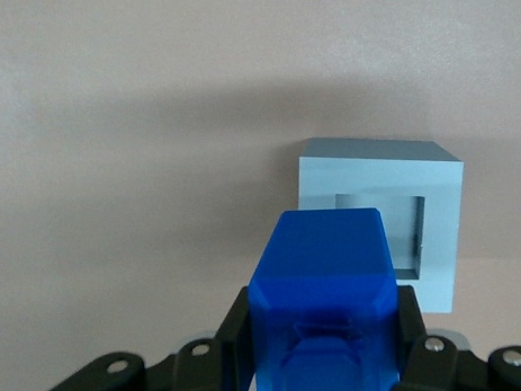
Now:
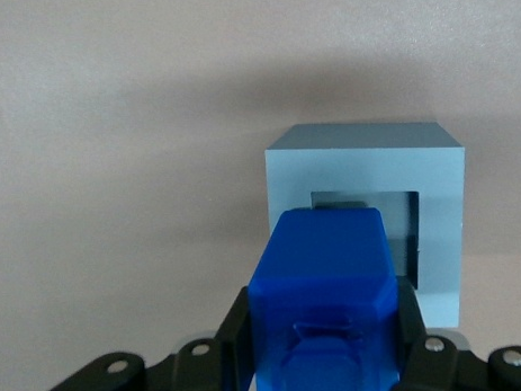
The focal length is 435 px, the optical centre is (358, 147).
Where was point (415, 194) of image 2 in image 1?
[421, 199]
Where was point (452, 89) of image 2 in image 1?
[448, 114]
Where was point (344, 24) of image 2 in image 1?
[359, 53]
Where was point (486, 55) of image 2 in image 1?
[477, 87]
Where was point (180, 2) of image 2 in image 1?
[217, 26]
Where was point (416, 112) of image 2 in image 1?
[416, 131]
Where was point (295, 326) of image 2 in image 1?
moved
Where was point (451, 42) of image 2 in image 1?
[449, 74]
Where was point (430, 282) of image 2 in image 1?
[429, 273]
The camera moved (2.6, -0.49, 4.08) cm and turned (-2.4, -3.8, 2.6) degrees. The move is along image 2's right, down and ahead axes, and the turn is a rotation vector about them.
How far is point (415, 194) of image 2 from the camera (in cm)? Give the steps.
Match in image 1: (421, 199)
Lens distortion: small
Corrected for the turn = (421, 199) rotated by (2.4, 3.8, -2.6) degrees = (452, 178)
Shift in x = 452 - 415 = 37 px
Pixels from centre = 452 - 358 = 94 px
Depth = (focal length · move right - pixels from centre · move ahead) / shift = (435 · 2.6 - 94 · 4.08) / 37 = (1131 - 383.52) / 37 = 747.48 / 37 = 20.2 cm
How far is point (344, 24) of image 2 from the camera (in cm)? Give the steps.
Match in image 1: (359, 53)
Lens distortion: small
Corrected for the turn = (359, 53) rotated by (2.4, 3.8, -2.6) degrees = (383, 33)
Shift in x = 383 - 344 = 39 px
Pixels from centre = 383 - 358 = 25 px
Depth = (focal length · move right - pixels from centre · move ahead) / shift = (435 · 2.6 - 25 · 4.08) / 39 = (1131 - 102) / 39 = 1029 / 39 = 26.4 cm
